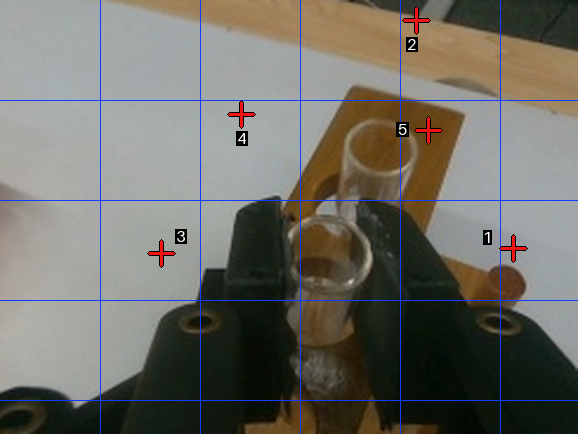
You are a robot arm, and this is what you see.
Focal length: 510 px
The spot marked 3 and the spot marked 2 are 26 cm apart.
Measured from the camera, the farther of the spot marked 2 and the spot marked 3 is the spot marked 2.
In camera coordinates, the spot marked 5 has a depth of 15 cm.
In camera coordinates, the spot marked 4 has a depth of 28 cm.
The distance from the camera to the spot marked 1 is 22 cm.
